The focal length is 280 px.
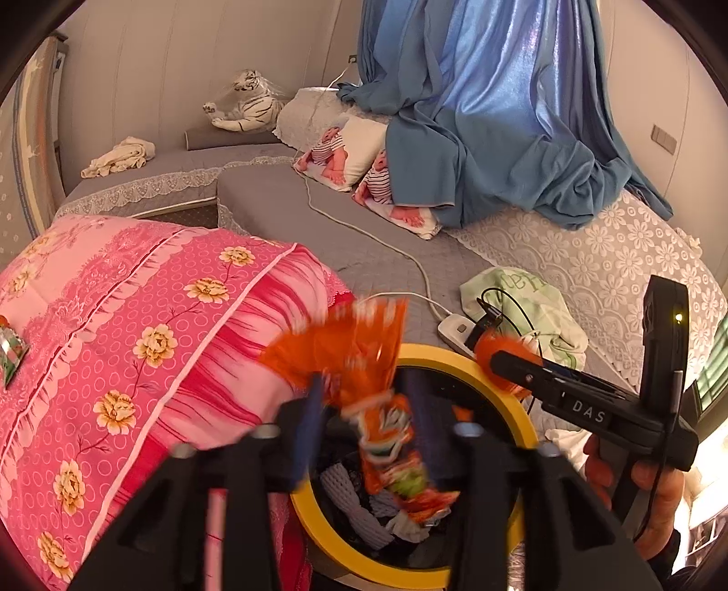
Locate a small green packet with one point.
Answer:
[12, 355]

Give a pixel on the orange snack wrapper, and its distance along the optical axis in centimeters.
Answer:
[360,364], 12.7 centimeters

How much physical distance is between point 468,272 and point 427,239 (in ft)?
0.619

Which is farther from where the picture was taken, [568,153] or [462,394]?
[568,153]

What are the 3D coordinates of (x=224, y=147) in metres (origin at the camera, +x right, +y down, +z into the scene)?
(-0.948, -1.020, 1.547)

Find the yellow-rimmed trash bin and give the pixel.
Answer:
[469,364]

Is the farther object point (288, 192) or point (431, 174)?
point (288, 192)

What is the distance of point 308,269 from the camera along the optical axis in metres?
0.404

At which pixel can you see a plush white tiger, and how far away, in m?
[246, 102], 1.550 m

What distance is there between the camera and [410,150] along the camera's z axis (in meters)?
0.891

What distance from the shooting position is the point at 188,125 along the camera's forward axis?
1512 mm

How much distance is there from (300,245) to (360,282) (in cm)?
18.6

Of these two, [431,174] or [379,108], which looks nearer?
[431,174]

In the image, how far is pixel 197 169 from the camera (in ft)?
3.681

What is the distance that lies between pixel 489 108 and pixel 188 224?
147.7cm

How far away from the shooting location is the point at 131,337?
0.207 metres

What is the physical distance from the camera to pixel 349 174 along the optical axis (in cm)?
108.1

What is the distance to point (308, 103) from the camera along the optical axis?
62.10 inches

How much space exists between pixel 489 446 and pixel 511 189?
827mm

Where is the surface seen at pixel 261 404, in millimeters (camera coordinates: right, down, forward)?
(-94, 99, 231)

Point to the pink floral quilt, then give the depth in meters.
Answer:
(137, 318), 0.226 meters

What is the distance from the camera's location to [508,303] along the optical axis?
51.4cm
